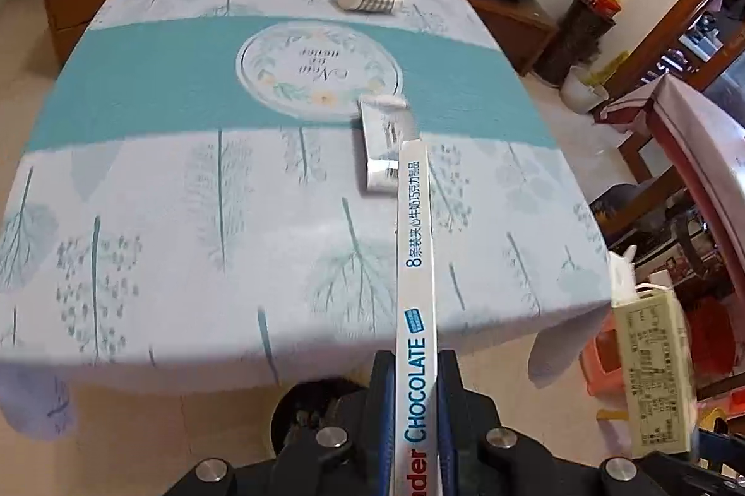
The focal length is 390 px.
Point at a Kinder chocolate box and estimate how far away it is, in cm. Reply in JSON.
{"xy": [416, 343], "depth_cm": 11.6}
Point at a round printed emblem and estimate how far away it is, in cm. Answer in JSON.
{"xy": [318, 72], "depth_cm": 40.4}
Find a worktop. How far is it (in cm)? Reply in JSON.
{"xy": [170, 217], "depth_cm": 27.5}
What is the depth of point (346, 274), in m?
0.310
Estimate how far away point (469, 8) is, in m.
0.639
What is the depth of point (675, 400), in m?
0.140
